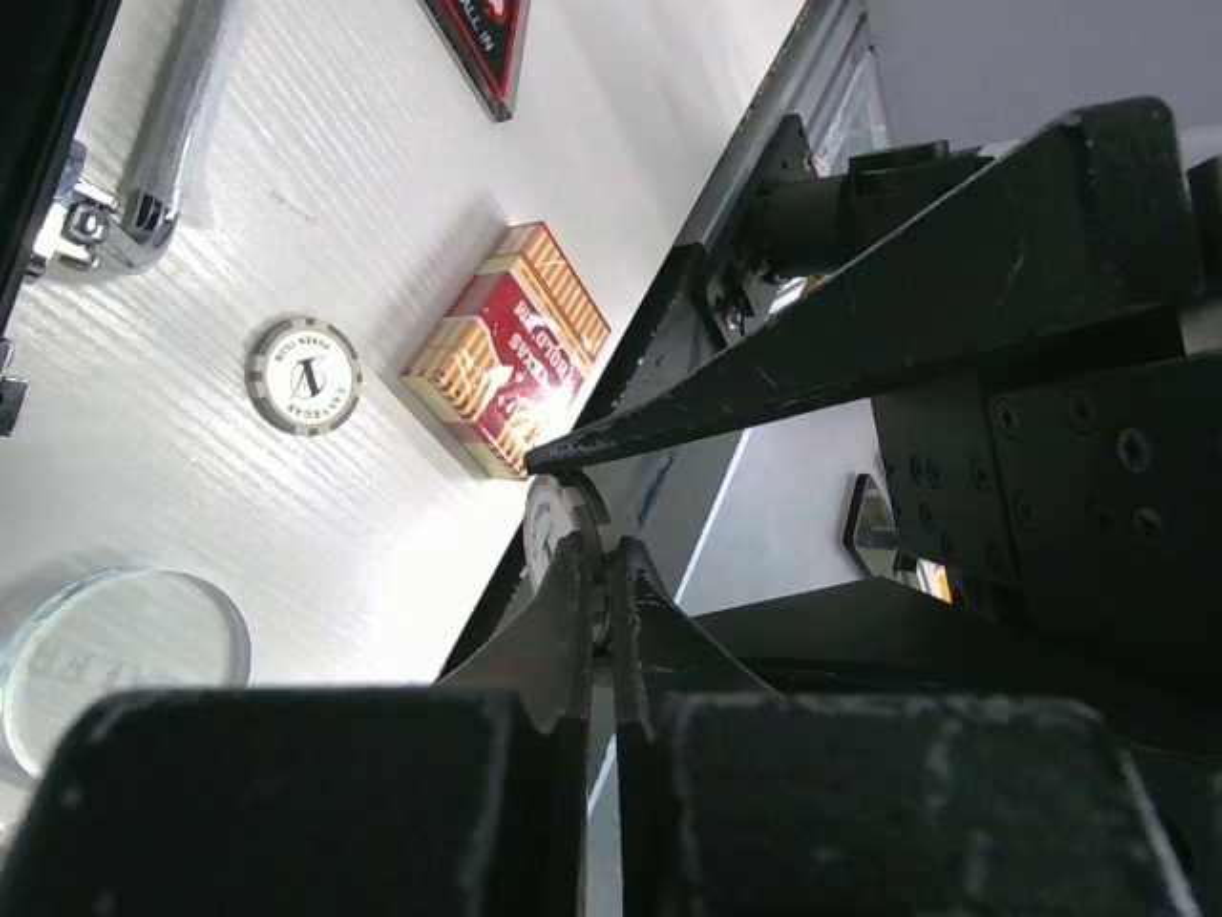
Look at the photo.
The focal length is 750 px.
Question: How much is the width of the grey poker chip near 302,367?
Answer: 4.0 centimeters, roughly.

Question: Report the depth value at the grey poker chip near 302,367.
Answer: Close to 24.9 centimeters.

